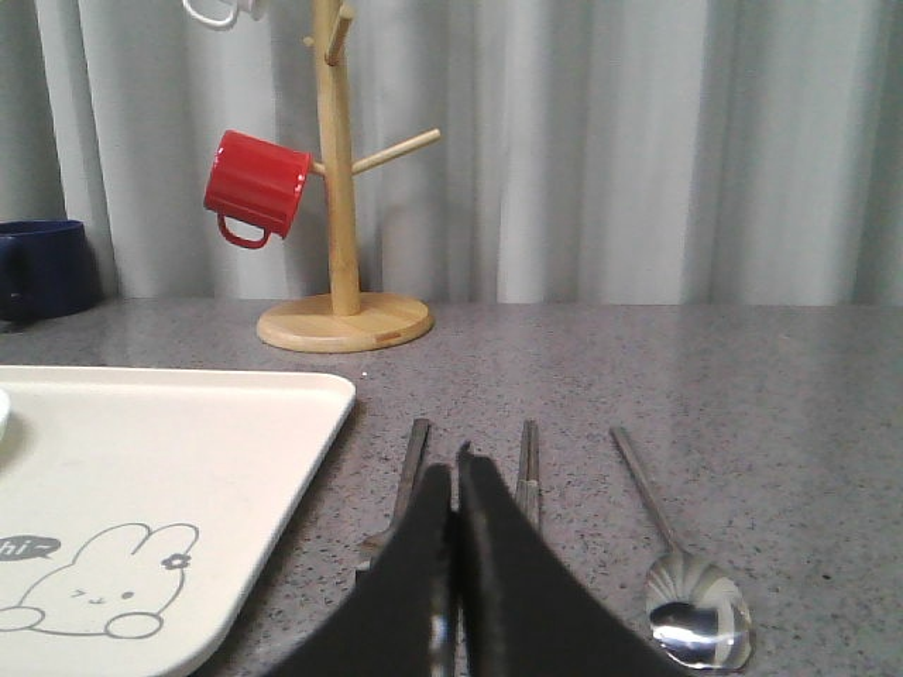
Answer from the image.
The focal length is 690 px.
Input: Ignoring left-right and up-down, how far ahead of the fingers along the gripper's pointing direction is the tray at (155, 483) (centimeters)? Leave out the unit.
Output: 20.2
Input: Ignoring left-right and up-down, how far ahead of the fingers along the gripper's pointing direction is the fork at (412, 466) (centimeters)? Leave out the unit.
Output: 21.8
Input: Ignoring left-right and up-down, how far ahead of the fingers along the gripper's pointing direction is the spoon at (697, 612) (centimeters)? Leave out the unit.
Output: 10.3
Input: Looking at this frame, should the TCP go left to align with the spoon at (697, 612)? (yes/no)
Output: no
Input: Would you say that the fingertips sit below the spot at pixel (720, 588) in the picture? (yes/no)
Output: no
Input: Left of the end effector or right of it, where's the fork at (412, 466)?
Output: left
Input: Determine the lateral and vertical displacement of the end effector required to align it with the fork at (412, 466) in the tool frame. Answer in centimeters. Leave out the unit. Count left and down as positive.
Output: [2.3, 12.8]
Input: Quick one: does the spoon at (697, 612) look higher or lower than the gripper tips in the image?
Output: lower
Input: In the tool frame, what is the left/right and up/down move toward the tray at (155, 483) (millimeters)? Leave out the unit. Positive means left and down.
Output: [151, 128]
